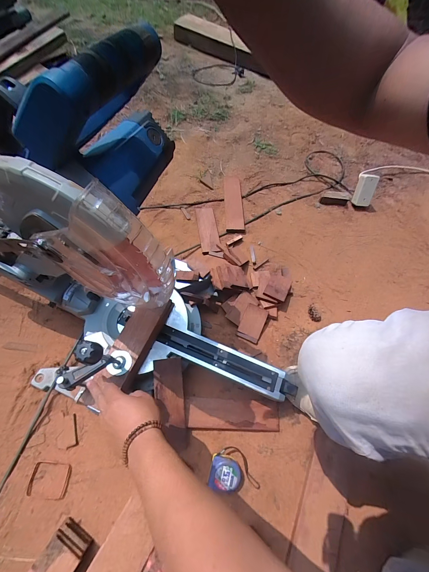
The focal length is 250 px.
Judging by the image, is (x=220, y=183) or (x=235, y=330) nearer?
(x=235, y=330)

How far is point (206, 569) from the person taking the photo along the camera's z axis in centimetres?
19.7

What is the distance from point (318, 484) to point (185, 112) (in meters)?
1.533

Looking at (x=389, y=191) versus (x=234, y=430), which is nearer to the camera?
(x=234, y=430)

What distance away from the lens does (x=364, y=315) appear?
0.759m

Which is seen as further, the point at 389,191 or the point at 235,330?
the point at 389,191

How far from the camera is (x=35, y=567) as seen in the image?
45.1cm

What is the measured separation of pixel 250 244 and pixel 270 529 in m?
0.735

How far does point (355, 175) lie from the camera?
3.595ft

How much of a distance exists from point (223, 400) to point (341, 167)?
1.079 m

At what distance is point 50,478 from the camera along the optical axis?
55.0 centimetres

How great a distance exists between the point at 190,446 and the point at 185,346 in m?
0.226

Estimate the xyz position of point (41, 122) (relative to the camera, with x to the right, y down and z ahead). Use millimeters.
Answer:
(-194, -183, 280)

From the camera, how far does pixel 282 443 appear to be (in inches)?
23.67

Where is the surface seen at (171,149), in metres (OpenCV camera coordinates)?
(-0.075, -0.237, 0.434)

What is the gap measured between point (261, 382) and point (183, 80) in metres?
1.693

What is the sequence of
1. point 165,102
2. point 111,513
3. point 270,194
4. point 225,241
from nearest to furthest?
point 111,513
point 225,241
point 270,194
point 165,102

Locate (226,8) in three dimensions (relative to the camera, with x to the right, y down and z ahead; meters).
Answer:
(0.013, -0.301, 0.271)

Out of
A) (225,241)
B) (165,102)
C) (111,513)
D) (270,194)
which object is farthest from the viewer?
(165,102)

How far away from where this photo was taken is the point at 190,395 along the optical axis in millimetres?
618

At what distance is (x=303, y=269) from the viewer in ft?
2.698

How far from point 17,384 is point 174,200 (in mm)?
733

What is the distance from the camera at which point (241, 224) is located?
888 mm
